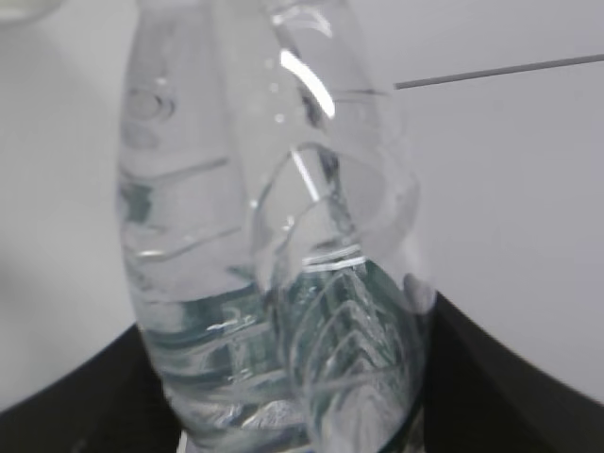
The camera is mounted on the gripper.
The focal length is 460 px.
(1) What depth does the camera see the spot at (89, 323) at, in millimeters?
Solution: About 285 millimeters.
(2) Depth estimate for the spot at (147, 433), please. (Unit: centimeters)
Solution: About 8.7 centimeters.
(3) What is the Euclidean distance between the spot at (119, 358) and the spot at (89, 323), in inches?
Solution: About 8.9 inches.
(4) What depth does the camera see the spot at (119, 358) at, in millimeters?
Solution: About 85 millimeters.
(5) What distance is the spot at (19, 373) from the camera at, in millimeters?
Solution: About 233 millimeters.
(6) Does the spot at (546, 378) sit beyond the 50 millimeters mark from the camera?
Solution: Yes.
